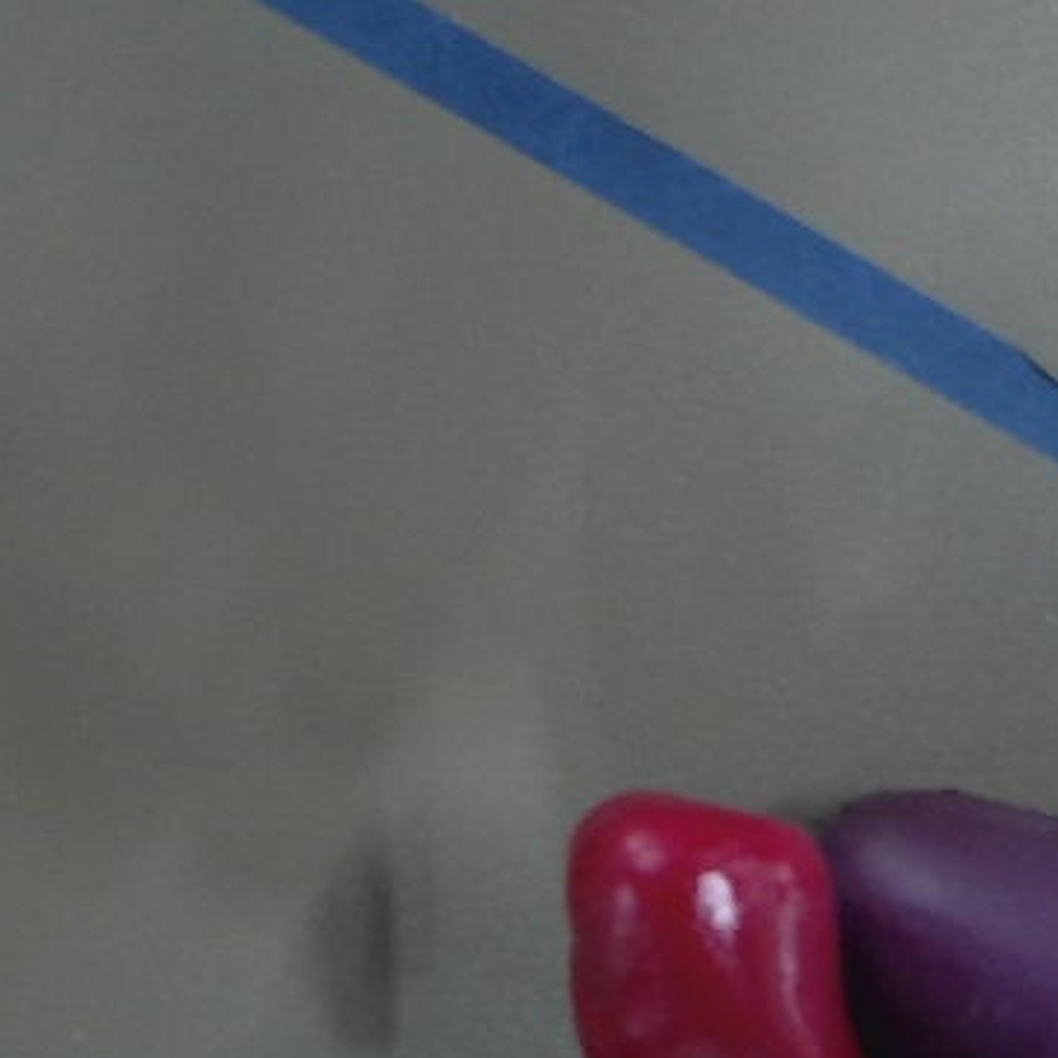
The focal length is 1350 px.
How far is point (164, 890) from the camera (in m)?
0.166
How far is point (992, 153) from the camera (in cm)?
16.7
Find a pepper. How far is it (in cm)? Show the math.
Position in the image: (700, 904)
Edges: (572, 954), (837, 954)
Size in the image = 837 - 572 = 265 px
Physical size ≈ 2.7 cm
Distance from the camera = focal length · physical size / size in the image = 1350 · 2.7 / 265 = 13.8 cm
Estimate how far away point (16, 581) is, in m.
0.167
